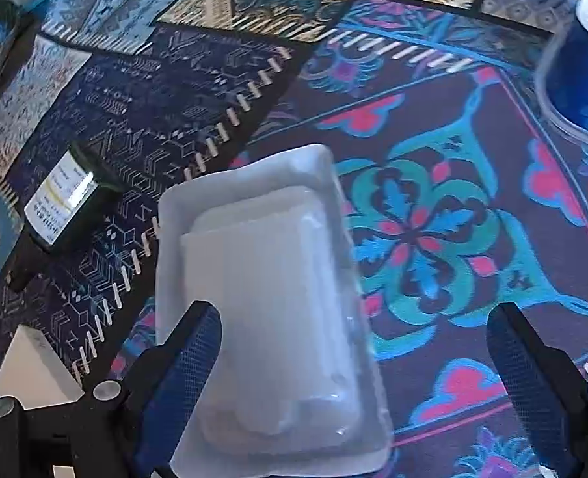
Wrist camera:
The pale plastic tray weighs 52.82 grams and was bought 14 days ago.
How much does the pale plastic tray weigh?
The pale plastic tray weighs 52.82 grams.
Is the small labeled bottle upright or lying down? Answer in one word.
Lying
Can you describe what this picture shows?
A robot gripper is positioned over a pale plastic tray, with a small dark labeled bottle to the left and a blue object at the upper right.
Not the pixel distance, the real one: how far is the dark bottle near <64, 204> from the white tray near <270, 309>?
About 12.0 cm.
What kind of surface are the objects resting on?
A colorful patterned cloth
Camera-to-point <198, 260> range?
About 13.7 cm.
What's the range from the camera to the dark bottle near <64, 204>?
About 17.0 cm.
As seen in the photo, which lies farther from the camera: point <387, 208> or the white tray near <270, 309>?
Point <387, 208>.
